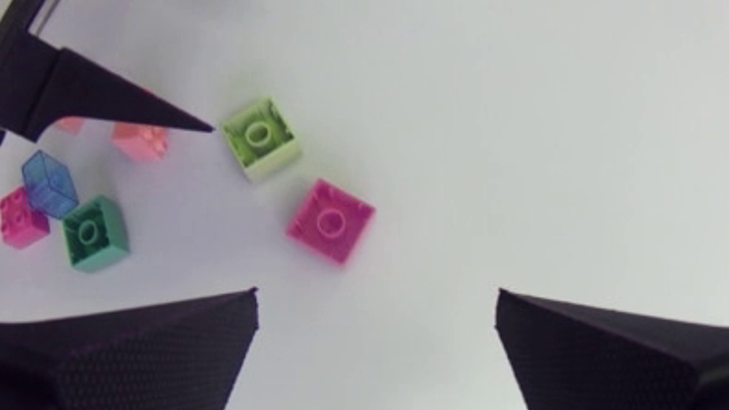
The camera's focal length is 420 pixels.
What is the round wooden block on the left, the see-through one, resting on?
It's blue plastic and boxy, not round wood.

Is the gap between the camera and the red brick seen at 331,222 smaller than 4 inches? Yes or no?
no

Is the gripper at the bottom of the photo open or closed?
Open

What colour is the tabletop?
White

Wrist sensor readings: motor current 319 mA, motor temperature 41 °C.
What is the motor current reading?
The motor current reading is 319 mA.

